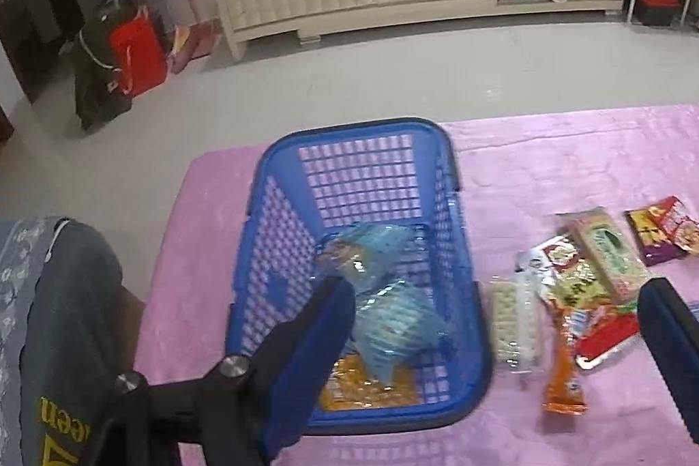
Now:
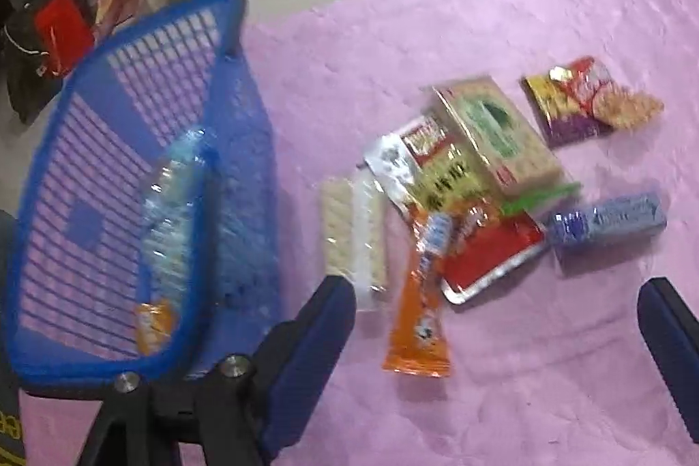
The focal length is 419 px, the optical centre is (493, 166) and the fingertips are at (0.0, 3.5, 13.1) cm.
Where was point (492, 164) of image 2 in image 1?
[613, 278]
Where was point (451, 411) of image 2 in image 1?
[580, 441]
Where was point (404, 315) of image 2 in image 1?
[559, 375]
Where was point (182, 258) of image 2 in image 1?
[388, 328]
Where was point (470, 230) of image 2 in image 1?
[596, 321]
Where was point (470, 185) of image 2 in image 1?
[597, 290]
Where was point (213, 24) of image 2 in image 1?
[409, 146]
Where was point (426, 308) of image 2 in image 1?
[573, 371]
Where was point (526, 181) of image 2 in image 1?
[634, 291]
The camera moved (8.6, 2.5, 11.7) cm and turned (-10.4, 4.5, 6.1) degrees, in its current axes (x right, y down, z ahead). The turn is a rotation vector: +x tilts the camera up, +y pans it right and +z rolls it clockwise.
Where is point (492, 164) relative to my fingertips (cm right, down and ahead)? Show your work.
In image 1: (613, 278)
Lens distortion: too large to triangulate
Depth: about 25.7 cm
Right of the camera = (x - centre x) * depth / focal length = (492 - 493) * 25.7 / 419 = -0.1 cm
Down from the camera = (y - centre y) * depth / focal length = (164 - 166) * 25.7 / 419 = -0.1 cm
From the fingertips = (right, down, depth) - fingertips = (-0.1, -0.1, 25.7) - (0.0, 3.5, 13.1) = (-0.1, -3.6, 12.6) cm
Is that point where the fingertips would close? no
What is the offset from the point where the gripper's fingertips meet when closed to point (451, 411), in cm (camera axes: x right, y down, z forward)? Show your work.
In image 1: (580, 441)
Lens distortion: too large to triangulate
Depth: about 19.2 cm
Right of the camera: about -2.2 cm
Down from the camera: about 12.9 cm
From the fingertips = (right, down, depth) - fingertips = (-2.2, 12.9, 19.2) - (0.0, 3.5, 13.1) = (-2.2, 9.4, 6.1) cm
Is that point where the fingertips would close? no
